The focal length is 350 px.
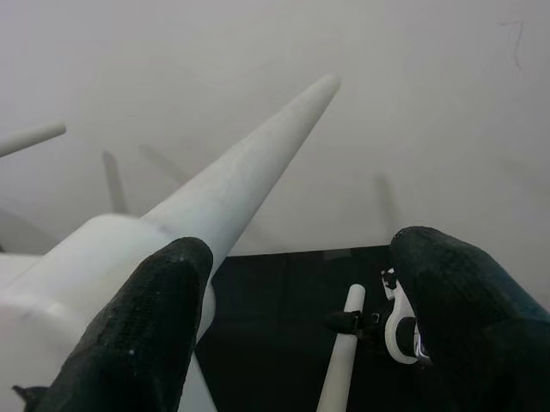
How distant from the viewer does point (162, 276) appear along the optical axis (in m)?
0.075

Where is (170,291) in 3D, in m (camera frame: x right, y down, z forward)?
(-0.023, 0.018, 0.073)

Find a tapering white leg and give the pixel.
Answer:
(250,172)

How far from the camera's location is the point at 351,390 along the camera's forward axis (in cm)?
49.2

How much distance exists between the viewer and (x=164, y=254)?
0.276 feet

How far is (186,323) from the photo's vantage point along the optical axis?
0.076m

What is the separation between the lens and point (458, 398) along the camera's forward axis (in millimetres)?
67

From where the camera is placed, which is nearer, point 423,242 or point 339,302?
point 423,242

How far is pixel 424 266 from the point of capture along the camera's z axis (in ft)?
0.268

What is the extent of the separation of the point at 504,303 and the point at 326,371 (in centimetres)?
51.2

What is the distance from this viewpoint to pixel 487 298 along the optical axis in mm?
65

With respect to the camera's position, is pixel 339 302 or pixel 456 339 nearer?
pixel 456 339

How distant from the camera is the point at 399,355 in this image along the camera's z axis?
16.43 inches

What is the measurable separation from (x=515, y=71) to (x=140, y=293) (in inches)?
26.85

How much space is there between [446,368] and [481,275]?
0.021 m

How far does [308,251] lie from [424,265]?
0.733m

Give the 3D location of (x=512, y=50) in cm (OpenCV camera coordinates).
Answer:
(36.7, -24.8, 54.8)

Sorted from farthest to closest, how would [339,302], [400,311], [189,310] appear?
1. [339,302]
2. [400,311]
3. [189,310]
